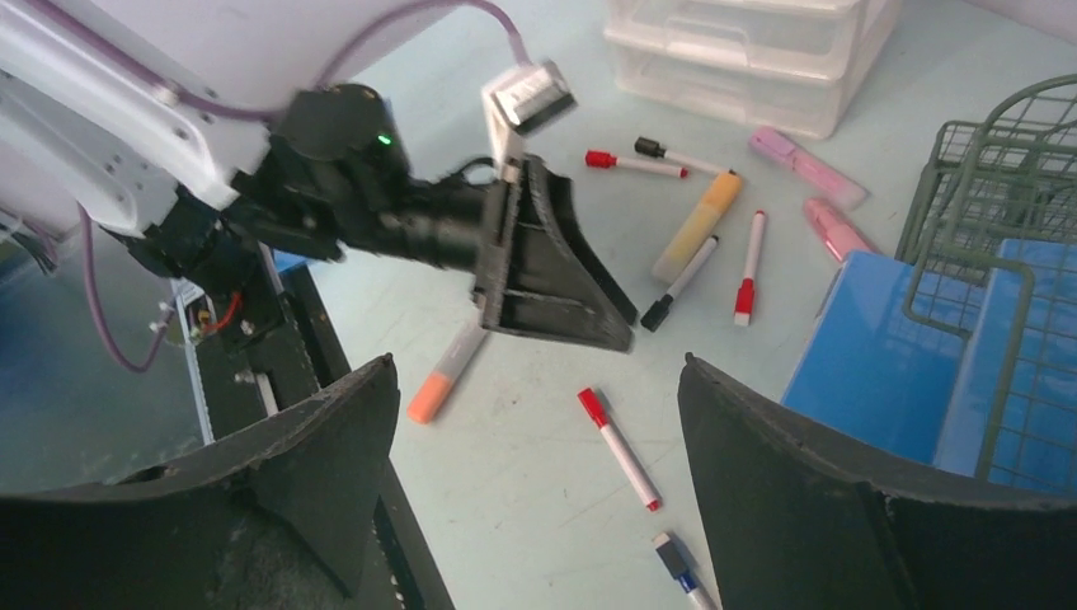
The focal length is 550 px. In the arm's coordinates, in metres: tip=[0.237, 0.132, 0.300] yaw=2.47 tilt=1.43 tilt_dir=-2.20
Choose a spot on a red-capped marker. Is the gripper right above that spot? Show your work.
Red-capped marker: pixel (640, 483)
Spot straight below the gripper: (649, 526)
Offset right in the picture ≈ -0.002 m
Offset up in the picture ≈ 0.029 m
Picture right, in the arm's axes = (cos(yaw), sin(yaw)) = (cos(2.47), sin(2.47)) = (-0.783, 0.622)
Picture up, in the arm's axes = (-sin(yaw), cos(yaw)) = (-0.622, -0.783)
Move = offset right × picture right + offset up × picture up = -0.002 × (-0.783, 0.622) + 0.029 × (-0.622, -0.783) = (-0.016, -0.024) m
Target = tip + move = (0.237, 0.132) + (-0.016, -0.024) = (0.221, 0.108) m
Distance to move = √((-0.016)² + (-0.024)²) = 0.029 m
Lined up (within 0.02 m)? 0.029 ≥ 0.02, so no
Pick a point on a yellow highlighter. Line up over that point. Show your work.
Yellow highlighter: pixel (719, 196)
Spot straight below the gripper: (649, 526)
Offset right in the picture ≈ 0.090 m
Offset up in the picture ≈ 0.269 m
Picture right, in the arm's axes = (cos(yaw), sin(yaw)) = (cos(2.47), sin(2.47)) = (-0.783, 0.622)
Picture up, in the arm's axes = (-sin(yaw), cos(yaw)) = (-0.622, -0.783)
Move = offset right × picture right + offset up × picture up = 0.090 × (-0.783, 0.622) + 0.269 × (-0.622, -0.783) = (-0.238, -0.155) m
Target = tip + move = (0.237, 0.132) + (-0.238, -0.155) = (-0.001, -0.023) m
Distance to move = √((-0.238)² + (-0.155)²) = 0.284 m
Lined up before moving (within 0.02 m)? 0.284 ≥ 0.02, so no
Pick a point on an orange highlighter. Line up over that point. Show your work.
Orange highlighter: pixel (428, 400)
Spot straight below the gripper: (649, 526)
Offset right in the picture ≈ -0.176 m
Offset up in the picture ≈ 0.106 m
Picture right, in the arm's axes = (cos(yaw), sin(yaw)) = (cos(2.47), sin(2.47)) = (-0.783, 0.622)
Picture up, in the arm's axes = (-sin(yaw), cos(yaw)) = (-0.622, -0.783)
Move = offset right × picture right + offset up × picture up = -0.176 × (-0.783, 0.622) + 0.106 × (-0.622, -0.783) = (0.072, -0.192) m
Target = tip + move = (0.237, 0.132) + (0.072, -0.192) = (0.309, -0.060) m
Distance to move = √(0.072² + (-0.192)²) = 0.205 m
Lined up before moving (within 0.02 m)? 0.205 ≥ 0.02, so no
